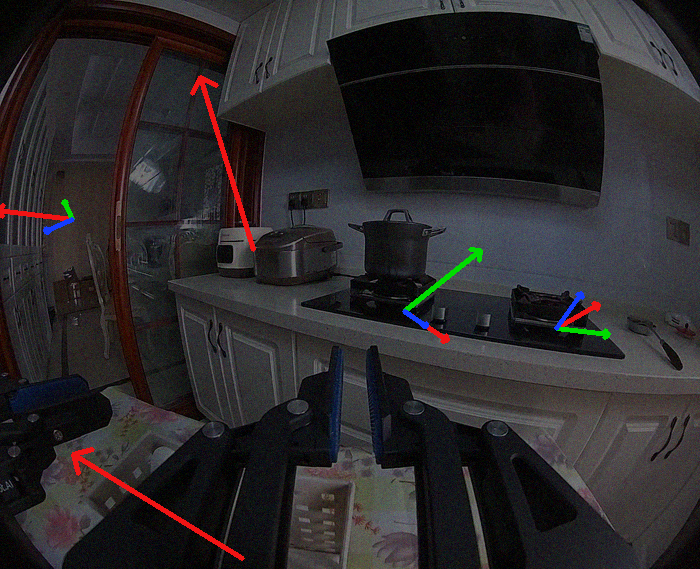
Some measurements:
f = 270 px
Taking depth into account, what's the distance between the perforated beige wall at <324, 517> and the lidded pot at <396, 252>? ~65.9 centimetres
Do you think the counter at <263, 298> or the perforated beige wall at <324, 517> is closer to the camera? the perforated beige wall
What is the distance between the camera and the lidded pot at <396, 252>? ~72.3 centimetres
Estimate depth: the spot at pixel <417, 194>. ~101.0 centimetres
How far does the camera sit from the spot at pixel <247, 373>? ~81.5 centimetres
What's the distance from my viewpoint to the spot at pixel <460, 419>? ~47.3 centimetres
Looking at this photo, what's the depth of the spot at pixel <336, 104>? ~103.3 centimetres
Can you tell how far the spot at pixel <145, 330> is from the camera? ~105.6 centimetres
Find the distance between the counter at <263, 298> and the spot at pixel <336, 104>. ~93.3 centimetres
